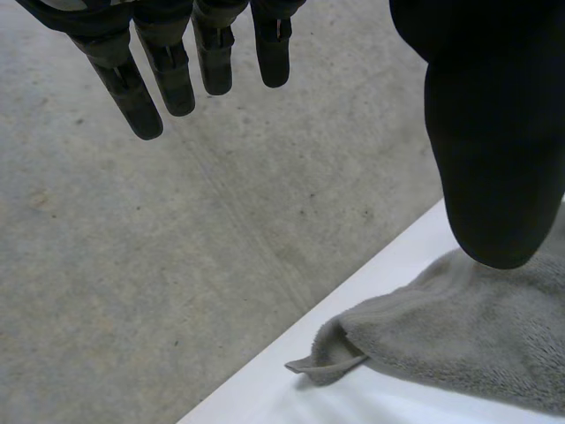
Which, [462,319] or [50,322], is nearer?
[462,319]

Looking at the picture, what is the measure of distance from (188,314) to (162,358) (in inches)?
2.95

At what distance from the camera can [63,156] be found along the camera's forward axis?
0.545 meters

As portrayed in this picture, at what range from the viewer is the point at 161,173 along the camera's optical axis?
586 mm

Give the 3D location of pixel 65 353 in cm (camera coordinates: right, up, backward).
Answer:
(-32.0, -20.4, -50.5)

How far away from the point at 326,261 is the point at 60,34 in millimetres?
601

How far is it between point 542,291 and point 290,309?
0.412 metres

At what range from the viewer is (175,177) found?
0.592 m

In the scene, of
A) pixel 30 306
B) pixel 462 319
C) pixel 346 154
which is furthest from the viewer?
pixel 346 154

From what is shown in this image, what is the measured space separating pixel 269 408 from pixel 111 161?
443 millimetres

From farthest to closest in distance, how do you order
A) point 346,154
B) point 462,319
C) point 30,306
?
point 346,154 → point 30,306 → point 462,319

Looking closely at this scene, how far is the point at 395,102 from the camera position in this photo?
0.748 metres

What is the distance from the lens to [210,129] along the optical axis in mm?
622

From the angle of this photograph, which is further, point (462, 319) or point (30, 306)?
point (30, 306)

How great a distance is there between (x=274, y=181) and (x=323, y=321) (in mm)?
262

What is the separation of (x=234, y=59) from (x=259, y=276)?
40.7 cm

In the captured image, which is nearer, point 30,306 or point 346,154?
point 30,306

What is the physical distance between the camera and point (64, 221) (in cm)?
53.2

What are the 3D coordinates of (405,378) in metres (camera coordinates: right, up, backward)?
(0.106, -0.142, -0.298)

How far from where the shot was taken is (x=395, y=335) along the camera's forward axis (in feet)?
1.063

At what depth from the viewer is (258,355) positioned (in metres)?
0.577

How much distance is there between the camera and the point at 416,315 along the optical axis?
13.01 inches

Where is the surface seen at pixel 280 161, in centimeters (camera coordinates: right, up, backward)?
(-0.6, 10.1, -65.2)
